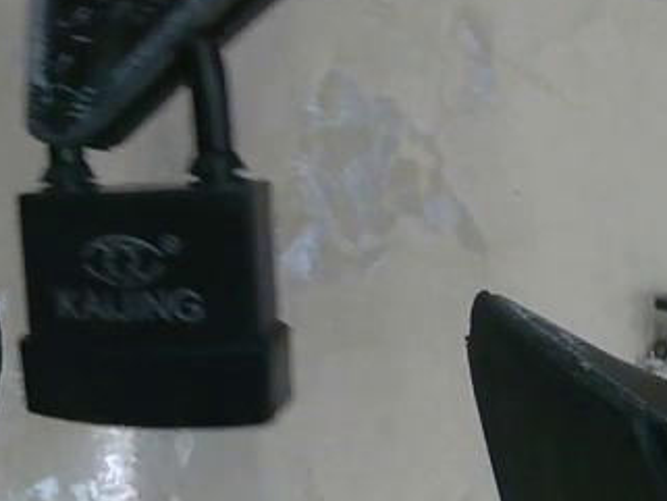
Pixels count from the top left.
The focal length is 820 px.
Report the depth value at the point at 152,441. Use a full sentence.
The depth of the point at 152,441 is 33.6 centimetres.
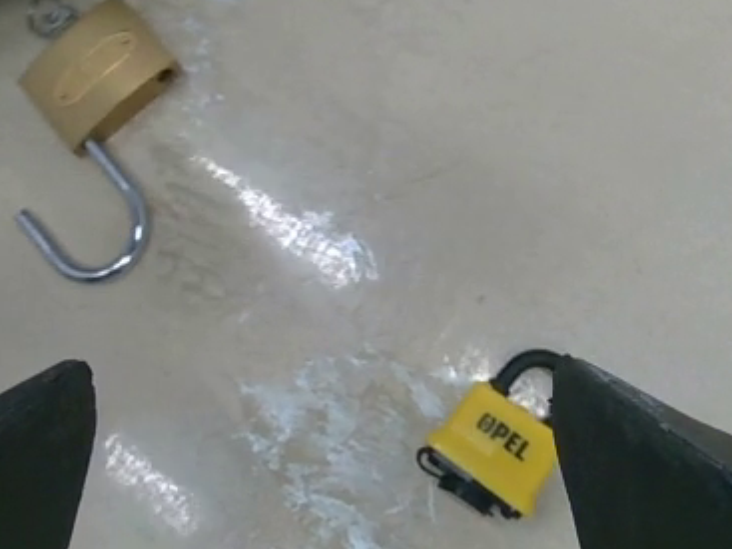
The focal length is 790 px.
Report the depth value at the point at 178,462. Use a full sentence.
The depth of the point at 178,462 is 34.4 centimetres.
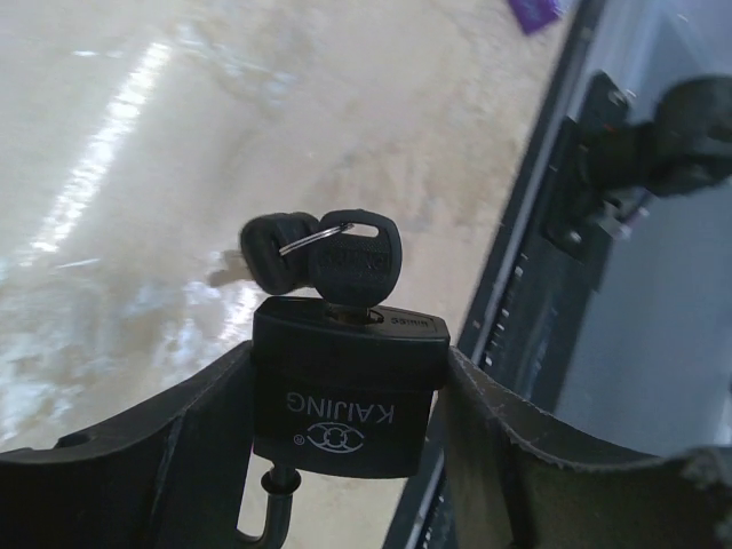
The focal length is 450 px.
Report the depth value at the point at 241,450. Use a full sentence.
The depth of the point at 241,450 is 11.6 centimetres.
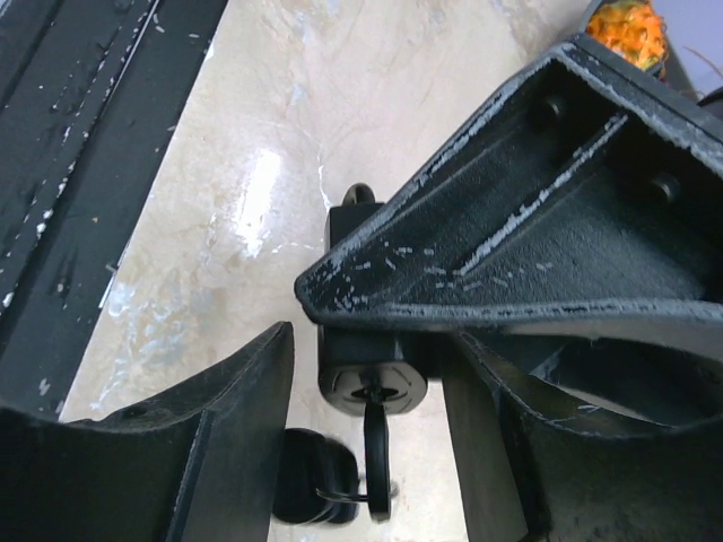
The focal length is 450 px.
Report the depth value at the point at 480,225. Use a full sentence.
The depth of the point at 480,225 is 10.1 centimetres.
